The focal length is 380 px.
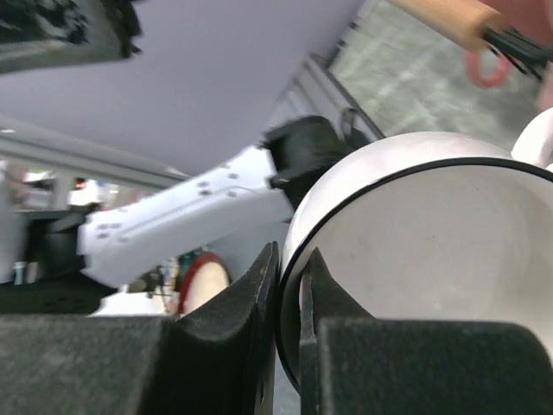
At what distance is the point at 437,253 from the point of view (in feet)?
0.503

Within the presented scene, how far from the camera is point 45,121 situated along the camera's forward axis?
0.566m

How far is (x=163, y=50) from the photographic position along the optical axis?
539 millimetres

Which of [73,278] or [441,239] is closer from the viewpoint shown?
[441,239]

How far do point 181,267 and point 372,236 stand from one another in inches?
27.95

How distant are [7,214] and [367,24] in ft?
1.539

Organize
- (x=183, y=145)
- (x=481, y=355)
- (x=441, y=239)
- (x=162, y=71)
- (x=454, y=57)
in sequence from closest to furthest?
(x=481, y=355)
(x=441, y=239)
(x=454, y=57)
(x=162, y=71)
(x=183, y=145)

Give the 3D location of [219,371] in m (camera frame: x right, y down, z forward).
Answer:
(-0.007, 0.020, 0.046)

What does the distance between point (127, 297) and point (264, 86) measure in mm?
2522

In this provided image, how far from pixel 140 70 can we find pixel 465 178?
0.527 meters

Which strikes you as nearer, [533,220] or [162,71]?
[533,220]

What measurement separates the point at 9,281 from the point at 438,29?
0.369 meters

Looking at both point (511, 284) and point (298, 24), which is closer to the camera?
point (511, 284)

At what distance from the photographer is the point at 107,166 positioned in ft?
2.032

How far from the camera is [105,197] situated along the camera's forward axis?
68.9 cm

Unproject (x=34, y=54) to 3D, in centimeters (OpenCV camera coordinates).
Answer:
(-4.9, -3.1, 8.0)

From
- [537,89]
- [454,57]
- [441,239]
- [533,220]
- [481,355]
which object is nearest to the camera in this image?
[481,355]

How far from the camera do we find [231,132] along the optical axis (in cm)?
66.5

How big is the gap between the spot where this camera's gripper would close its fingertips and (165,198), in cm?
22.9

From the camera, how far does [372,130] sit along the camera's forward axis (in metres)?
0.456

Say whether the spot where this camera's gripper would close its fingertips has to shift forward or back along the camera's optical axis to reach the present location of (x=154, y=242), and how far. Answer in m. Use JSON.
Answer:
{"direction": "forward", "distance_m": 0.194}

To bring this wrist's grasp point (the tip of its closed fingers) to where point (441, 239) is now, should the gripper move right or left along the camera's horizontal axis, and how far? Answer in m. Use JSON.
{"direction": "right", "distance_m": 0.061}

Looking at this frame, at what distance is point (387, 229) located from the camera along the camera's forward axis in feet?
0.487

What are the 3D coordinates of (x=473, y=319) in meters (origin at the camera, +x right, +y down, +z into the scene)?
(0.088, 0.050, 0.159)

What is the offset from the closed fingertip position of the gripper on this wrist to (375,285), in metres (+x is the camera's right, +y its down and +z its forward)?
(0.036, 0.016, 0.009)

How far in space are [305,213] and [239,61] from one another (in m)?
0.511

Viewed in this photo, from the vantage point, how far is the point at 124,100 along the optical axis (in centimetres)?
57.4
